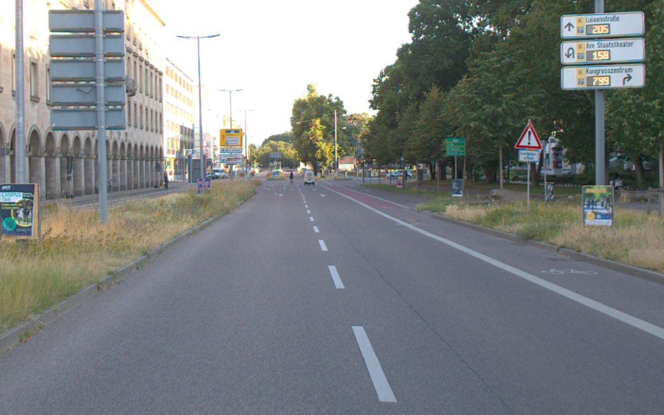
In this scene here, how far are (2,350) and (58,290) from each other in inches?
92.1

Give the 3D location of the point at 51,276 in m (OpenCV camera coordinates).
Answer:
(-3.15, 0.74, 9.49)

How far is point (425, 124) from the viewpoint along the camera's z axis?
6166cm

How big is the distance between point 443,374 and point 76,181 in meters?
63.2

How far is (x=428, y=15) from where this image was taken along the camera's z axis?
238 feet

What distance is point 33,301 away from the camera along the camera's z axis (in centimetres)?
848

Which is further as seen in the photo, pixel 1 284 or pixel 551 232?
pixel 551 232

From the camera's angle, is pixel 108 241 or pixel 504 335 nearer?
pixel 504 335

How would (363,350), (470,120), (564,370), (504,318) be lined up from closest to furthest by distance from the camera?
(564,370)
(363,350)
(504,318)
(470,120)

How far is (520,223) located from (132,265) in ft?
44.1

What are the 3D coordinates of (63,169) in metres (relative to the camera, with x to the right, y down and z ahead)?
(-20.04, -2.67, 62.79)

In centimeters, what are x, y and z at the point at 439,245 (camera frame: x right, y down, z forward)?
(249, 83, 2013)

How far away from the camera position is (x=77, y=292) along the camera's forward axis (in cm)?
999

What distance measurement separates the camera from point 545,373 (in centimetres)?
704

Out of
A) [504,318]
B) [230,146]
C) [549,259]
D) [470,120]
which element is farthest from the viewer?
[230,146]

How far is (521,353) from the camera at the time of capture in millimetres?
7904

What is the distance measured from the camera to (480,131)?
1708 inches

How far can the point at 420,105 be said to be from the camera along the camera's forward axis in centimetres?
7487

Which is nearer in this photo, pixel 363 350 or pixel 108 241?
pixel 363 350

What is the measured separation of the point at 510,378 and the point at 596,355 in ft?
4.28

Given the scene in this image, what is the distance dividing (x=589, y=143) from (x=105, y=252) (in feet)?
129

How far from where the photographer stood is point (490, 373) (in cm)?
702

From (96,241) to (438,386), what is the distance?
11657 millimetres
